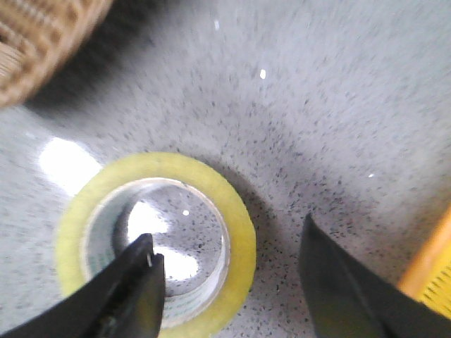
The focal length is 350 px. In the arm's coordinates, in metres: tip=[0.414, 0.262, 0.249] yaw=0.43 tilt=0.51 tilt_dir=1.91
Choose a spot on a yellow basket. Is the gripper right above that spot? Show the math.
Yellow basket: at (425, 282)
Going straight down, the gripper lands at: (224, 238)
Offset right in the picture ≈ 0.105 m
Offset up in the picture ≈ -0.024 m
Picture right, in the arm's axes = (cos(yaw), sin(yaw)) = (cos(0.43), sin(0.43)) = (0.909, 0.417)
Picture up, in the arm's axes = (-sin(yaw), cos(yaw)) = (-0.417, 0.909)
Move = offset right · picture right + offset up · picture up = 0.105 · (0.909, 0.417) + (-0.024) · (-0.417, 0.909) = (0.105, 0.022) m
Goal = tip + move = (0.414, 0.262) + (0.105, 0.022) = (0.519, 0.284) m
Length of the move = √(0.105² + 0.022²) = 0.107 m
Lined up (within 0.02 m)? 0.107 ≥ 0.02, so no
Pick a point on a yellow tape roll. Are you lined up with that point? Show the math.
Yellow tape roll: at (137, 167)
Going straight down, the gripper lands at: (224, 238)
Offset right in the picture ≈ -0.047 m
Offset up in the picture ≈ 0.040 m
Picture right, in the arm's axes = (cos(yaw), sin(yaw)) = (cos(0.43), sin(0.43)) = (0.909, 0.417)
Picture up, in the arm's axes = (-sin(yaw), cos(yaw)) = (-0.417, 0.909)
Move = offset right · picture right + offset up · picture up = -0.047 · (0.909, 0.417) + 0.040 · (-0.417, 0.909) = (-0.059, 0.017) m
Goal = tip + move = (0.414, 0.262) + (-0.059, 0.017) = (0.355, 0.279) m
Length of the move = √((-0.059)² + 0.017²) = 0.061 m
Lined up (within 0.02 m)? 0.061 ≥ 0.02, so no
